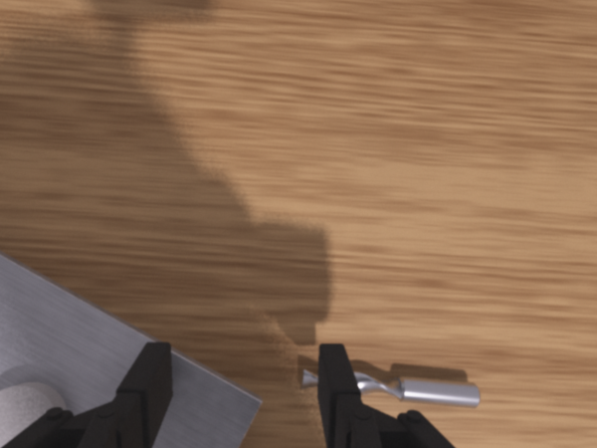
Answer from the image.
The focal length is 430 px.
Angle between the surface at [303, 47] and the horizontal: 0 deg
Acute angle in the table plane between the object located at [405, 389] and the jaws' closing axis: 5 deg
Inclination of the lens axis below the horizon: 76 deg
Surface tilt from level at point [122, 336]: 0 deg
